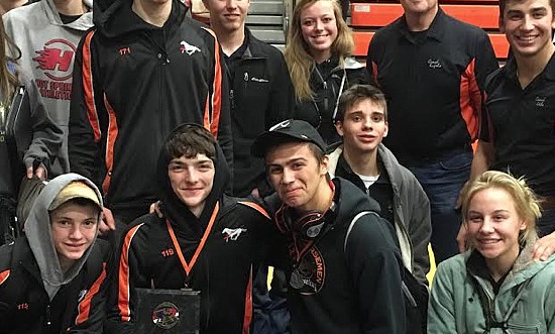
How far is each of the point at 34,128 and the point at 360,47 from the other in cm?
644

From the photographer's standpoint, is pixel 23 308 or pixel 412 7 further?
pixel 412 7

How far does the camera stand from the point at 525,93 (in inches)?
117

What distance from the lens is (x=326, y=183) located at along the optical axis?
2.75 m

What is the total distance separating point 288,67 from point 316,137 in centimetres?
112

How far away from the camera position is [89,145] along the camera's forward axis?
10.3 feet

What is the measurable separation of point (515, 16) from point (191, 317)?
154cm

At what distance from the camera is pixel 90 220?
2727mm

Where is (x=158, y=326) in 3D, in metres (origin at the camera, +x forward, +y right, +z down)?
(2.60, -0.38, 0.51)

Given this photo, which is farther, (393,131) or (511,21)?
(393,131)

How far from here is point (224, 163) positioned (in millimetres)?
2940

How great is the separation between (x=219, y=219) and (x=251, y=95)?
90cm

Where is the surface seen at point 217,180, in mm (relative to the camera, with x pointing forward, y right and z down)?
(2883, -211, 47)

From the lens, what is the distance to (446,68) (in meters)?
3.45

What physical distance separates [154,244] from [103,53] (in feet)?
2.51

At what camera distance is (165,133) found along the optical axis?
10.1ft

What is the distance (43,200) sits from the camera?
2.68 metres

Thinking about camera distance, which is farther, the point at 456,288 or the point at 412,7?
the point at 412,7

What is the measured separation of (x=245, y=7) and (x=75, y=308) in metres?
1.55

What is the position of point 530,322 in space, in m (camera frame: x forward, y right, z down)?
(2.55, 0.80, 0.49)

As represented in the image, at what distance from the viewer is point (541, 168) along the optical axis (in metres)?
2.98
